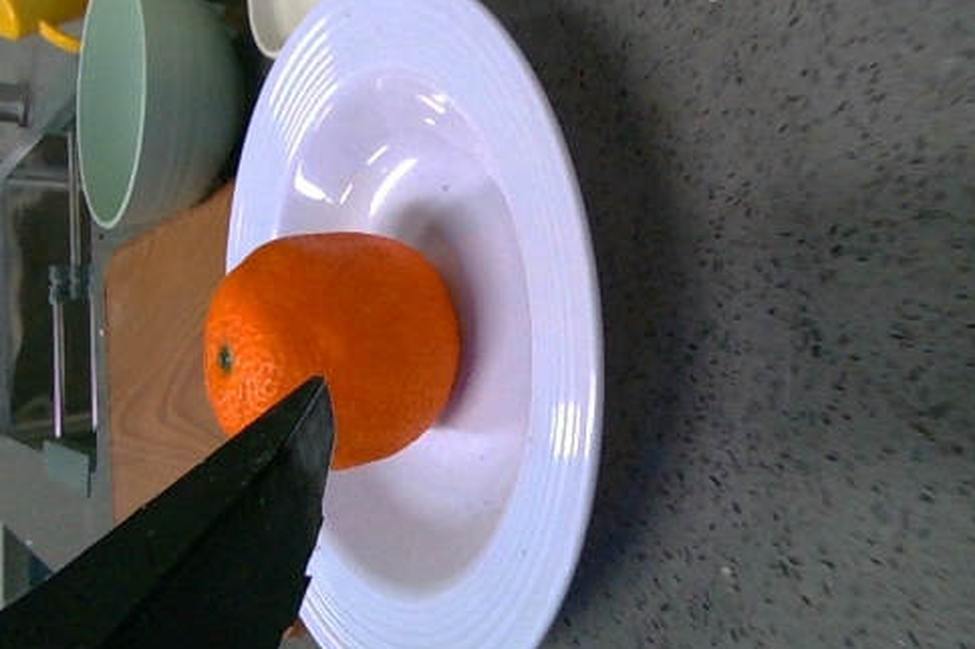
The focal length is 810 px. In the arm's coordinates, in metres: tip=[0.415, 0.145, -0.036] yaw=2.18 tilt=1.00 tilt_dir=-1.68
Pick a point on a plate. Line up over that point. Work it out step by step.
Plate: at (403, 121)
Spot straight below the gripper: (931, 358)
Offset right in the picture ≈ -0.163 m
Offset up in the picture ≈ 0.063 m
Picture right, in the arm's axes = (cos(yaw), sin(yaw)) = (cos(2.18), sin(2.18)) = (-0.572, 0.820)
Picture up, in the arm's axes = (-sin(yaw), cos(yaw)) = (-0.820, -0.572)
Move = offset right × picture right + offset up × picture up = -0.163 × (-0.572, 0.820) + 0.063 × (-0.820, -0.572) = (0.042, -0.170) m
New position = tip + move = (0.415, 0.145) + (0.042, -0.170) = (0.457, -0.025) m
Distance to move = √(0.042² + (-0.170)²) = 0.175 m
Already lined up (within 0.02 m)? 0.175 ≥ 0.02, so no
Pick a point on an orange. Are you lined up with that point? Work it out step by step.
Orange: at (345, 307)
Spot straight below the gripper: (931, 358)
Offset right in the picture ≈ -0.144 m
Offset up in the picture ≈ 0.004 m
Picture right, in the arm's axes = (cos(yaw), sin(yaw)) = (cos(2.18), sin(2.18)) = (-0.572, 0.820)
Picture up, in the arm's axes = (-sin(yaw), cos(yaw)) = (-0.820, -0.572)
Move = offset right × picture right + offset up × picture up = -0.144 × (-0.572, 0.820) + 0.004 × (-0.820, -0.572) = (0.079, -0.120) m
New position = tip + move = (0.415, 0.145) + (0.079, -0.120) = (0.494, 0.025) m
Distance to move = √(0.079² + (-0.120)²) = 0.144 m
Lined up (within 0.02 m)? 0.144 ≥ 0.02, so no
